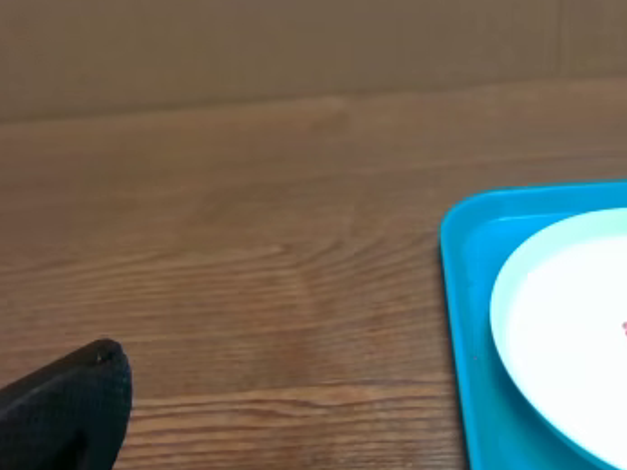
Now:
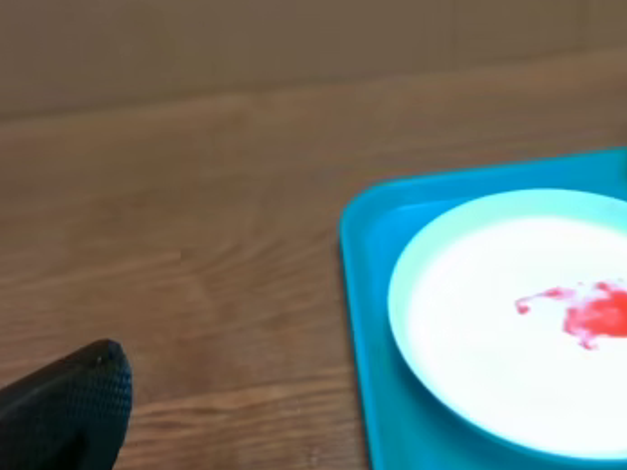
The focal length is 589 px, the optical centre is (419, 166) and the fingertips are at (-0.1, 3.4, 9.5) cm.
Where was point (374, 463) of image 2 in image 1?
out of view
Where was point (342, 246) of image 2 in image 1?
[442, 252]
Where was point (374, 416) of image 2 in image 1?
[474, 427]
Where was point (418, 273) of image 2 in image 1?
[518, 286]
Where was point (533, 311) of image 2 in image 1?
out of view
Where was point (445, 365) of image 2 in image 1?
[545, 383]
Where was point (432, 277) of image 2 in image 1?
[533, 291]
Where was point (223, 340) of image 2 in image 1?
[321, 336]
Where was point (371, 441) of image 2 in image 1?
[470, 453]
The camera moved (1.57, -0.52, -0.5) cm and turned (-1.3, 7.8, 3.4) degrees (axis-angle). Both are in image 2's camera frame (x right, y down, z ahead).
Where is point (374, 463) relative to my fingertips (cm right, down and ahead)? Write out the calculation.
Match in image 1: out of view, so can't triangulate
Depth ~ 24.2 cm
Right of the camera = (x - centre x) * depth / focal length = (374 - 419) * 24.2 / 589 = -1.8 cm
Down from the camera = (y - centre y) * depth / focal length = (463 - 166) * 24.2 / 589 = 12.2 cm
Offset = (right, down, depth) - fingertips = (-1.8, 12.2, 24.2) - (-0.1, 3.4, 9.5) = (-1.7, 8.8, 14.7) cm
Would closing now pinch that exact spot? no
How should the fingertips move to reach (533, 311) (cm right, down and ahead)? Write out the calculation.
Match in image 1: out of view, so can't triangulate
Depth ~ 31.8 cm
Right of the camera = (x - centre x) * depth / focal length = (533 - 419) * 31.8 / 589 = 6.2 cm
Down from the camera = (y - centre y) * depth / focal length = (311 - 166) * 31.8 / 589 = 7.8 cm
Offset = (right, down, depth) - fingertips = (6.2, 7.8, 31.8) - (-0.1, 3.4, 9.5) = (6.3, 4.4, 22.3) cm
Would closing now pinch that exact spot? no
